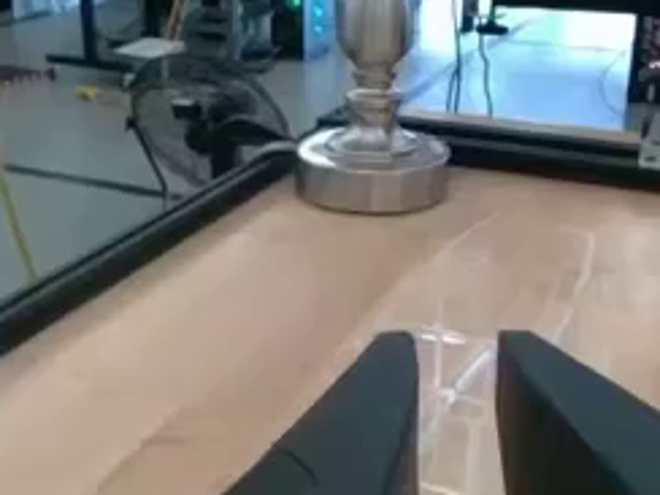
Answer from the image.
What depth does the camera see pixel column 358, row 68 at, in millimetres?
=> Maybe 677 millimetres.
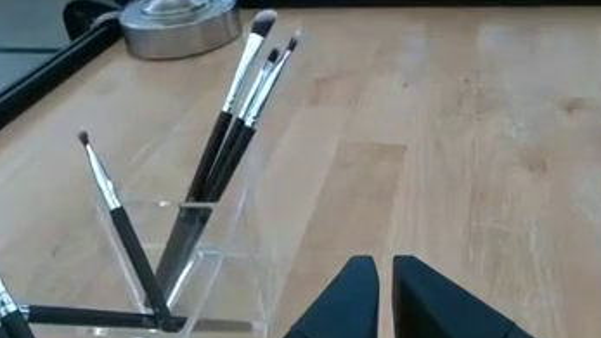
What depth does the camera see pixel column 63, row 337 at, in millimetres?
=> Maybe 306 millimetres.
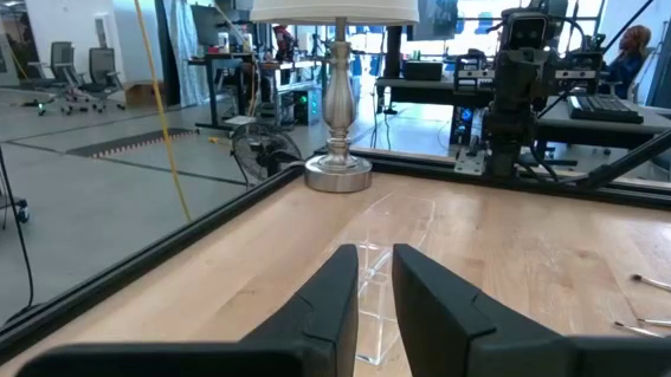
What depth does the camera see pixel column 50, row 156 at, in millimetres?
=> Maybe 3812 millimetres.
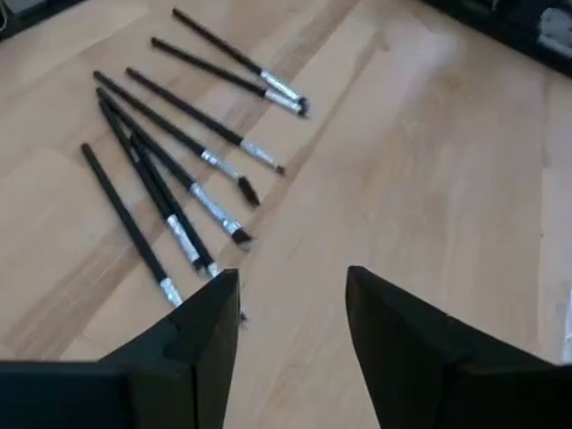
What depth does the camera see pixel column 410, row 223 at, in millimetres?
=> Maybe 282 millimetres.
